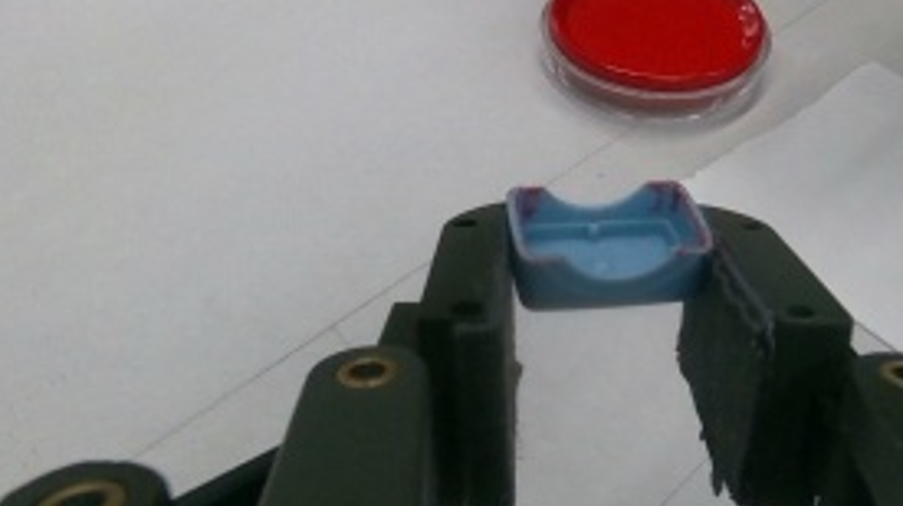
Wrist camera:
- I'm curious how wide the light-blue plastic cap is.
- Roughly 0.013 metres
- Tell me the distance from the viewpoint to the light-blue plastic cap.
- Roughly 0.084 metres
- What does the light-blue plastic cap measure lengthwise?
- Roughly 0.023 metres
